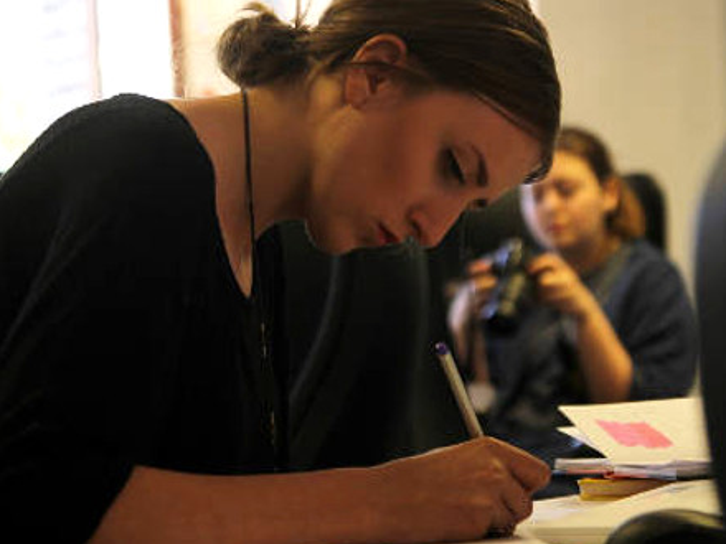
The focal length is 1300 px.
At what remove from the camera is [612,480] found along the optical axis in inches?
44.9

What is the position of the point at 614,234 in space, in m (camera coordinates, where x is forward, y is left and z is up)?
(2.99, -0.58, 0.09)

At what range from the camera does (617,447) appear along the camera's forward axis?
1153 millimetres

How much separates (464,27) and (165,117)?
0.29 metres

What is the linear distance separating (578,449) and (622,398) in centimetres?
89

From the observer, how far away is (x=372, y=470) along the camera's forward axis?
3.26 ft

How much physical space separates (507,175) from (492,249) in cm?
202

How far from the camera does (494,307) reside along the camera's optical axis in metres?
2.95

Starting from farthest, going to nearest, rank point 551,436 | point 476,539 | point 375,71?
1. point 551,436
2. point 375,71
3. point 476,539

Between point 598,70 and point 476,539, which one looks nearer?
point 476,539

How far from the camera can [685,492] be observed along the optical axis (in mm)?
1037

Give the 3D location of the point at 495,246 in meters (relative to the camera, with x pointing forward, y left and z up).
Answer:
(3.21, -0.33, 0.06)

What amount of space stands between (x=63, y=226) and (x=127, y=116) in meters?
0.12

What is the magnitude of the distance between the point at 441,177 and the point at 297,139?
0.49 feet

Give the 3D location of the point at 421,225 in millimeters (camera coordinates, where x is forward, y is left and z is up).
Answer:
(1218, -55, 44)

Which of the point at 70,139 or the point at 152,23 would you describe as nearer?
the point at 70,139

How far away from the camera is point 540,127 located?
120 centimetres

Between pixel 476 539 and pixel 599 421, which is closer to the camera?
pixel 476 539

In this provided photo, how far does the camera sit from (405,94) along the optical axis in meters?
1.18

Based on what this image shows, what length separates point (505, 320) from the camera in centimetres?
293

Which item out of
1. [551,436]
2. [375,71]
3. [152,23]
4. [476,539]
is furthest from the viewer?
[152,23]

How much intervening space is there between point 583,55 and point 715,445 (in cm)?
398

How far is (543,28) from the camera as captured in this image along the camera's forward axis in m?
1.20
